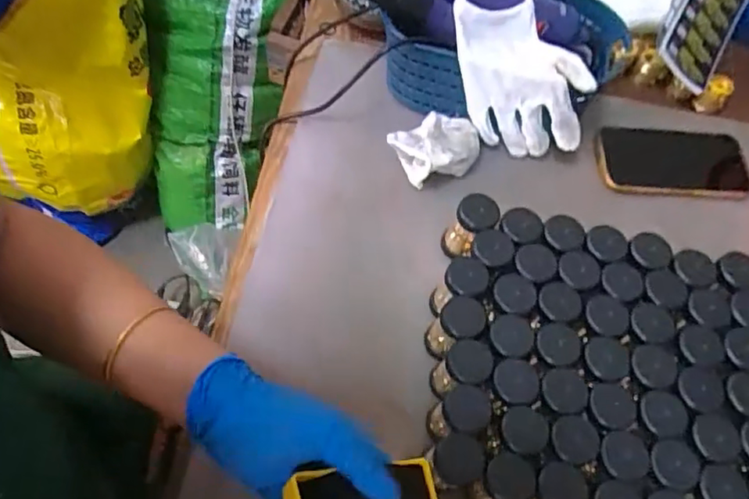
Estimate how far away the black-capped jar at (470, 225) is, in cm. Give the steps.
Endpoints: (494, 200), (443, 252)
True size ≈ 6.4 cm
Size in the image = sqrt((494 - 443)^2 + (252 - 200)^2) = 73 px
Focal length ≈ 580 px
Depth = focal length * true size / size in the image = 580 * 6.4 / 73 = 50.8 cm
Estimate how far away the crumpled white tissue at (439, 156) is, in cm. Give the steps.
Endpoints: (401, 166), (476, 130)
True size ≈ 8.1 cm
Size in the image = sqrt((476 - 401)^2 + (166 - 130)^2) = 83 px
Depth = focal length * true size / size in the image = 580 * 8.1 / 83 = 56.6 cm
